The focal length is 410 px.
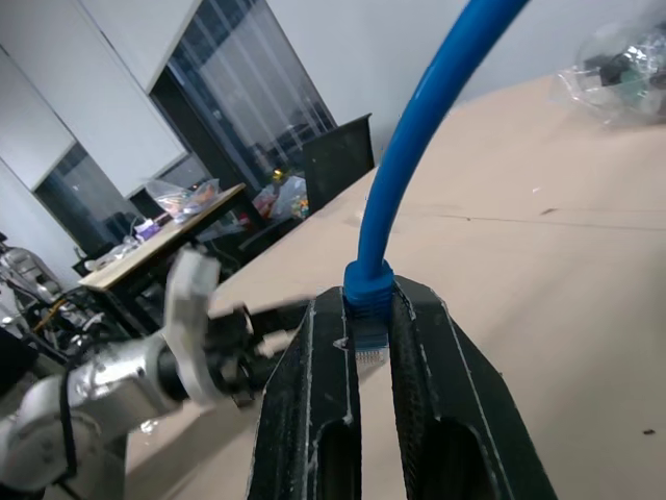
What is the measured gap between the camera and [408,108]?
2.68 inches

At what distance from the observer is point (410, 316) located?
2.95 inches

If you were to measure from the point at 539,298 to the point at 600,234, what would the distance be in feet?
0.23

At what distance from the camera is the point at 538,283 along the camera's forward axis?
26.7 cm

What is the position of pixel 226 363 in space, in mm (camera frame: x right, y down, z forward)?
(-67, 75, 273)

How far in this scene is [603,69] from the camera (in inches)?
14.35

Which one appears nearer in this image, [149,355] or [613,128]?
[149,355]

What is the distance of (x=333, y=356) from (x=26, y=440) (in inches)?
11.78

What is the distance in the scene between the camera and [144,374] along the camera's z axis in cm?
28.1

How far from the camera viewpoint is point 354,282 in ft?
0.28

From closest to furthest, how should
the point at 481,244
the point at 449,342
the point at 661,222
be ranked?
1. the point at 449,342
2. the point at 661,222
3. the point at 481,244

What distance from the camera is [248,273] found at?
0.65 metres

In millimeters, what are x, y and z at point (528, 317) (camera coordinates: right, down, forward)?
(121, 41, 246)

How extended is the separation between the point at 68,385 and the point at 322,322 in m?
0.29

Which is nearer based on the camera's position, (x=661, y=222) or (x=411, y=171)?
(x=411, y=171)

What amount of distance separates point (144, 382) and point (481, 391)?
0.28 metres

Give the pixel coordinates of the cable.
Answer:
[416, 156]

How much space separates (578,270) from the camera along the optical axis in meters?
0.26
